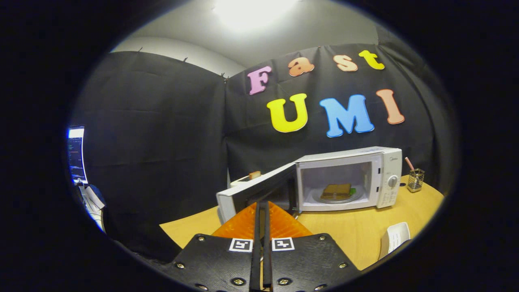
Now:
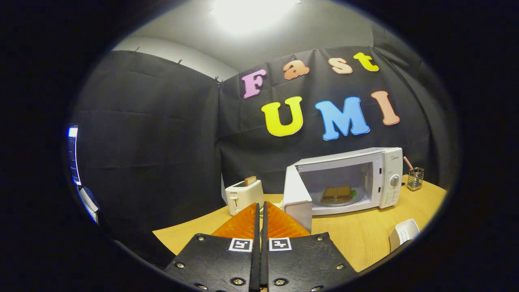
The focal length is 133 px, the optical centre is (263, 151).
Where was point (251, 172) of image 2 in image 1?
[256, 167]
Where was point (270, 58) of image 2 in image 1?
[276, 54]
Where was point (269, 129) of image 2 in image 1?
[275, 126]
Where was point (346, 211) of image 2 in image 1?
[344, 209]
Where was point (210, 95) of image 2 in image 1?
[216, 91]
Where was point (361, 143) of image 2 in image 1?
[365, 141]
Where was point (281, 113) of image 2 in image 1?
[286, 109]
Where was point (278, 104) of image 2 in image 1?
[283, 100]
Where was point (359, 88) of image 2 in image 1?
[364, 86]
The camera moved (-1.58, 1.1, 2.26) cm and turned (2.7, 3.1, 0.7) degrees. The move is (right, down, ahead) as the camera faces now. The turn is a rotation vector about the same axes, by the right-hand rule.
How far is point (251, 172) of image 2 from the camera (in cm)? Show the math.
Same point in image 1: (256, 167)
Lens distortion: small
Corrected for the turn = (256, 167) rotated by (-2.7, -3.1, -0.7) degrees = (249, 174)
Parallax in x = 249 - 251 = -2 px, too small to triangulate
Depth by eye ≈ 101.5 cm
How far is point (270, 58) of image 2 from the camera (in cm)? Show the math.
Same point in image 1: (276, 54)
Lens distortion: too large to triangulate
Depth by eye ≈ 188.4 cm
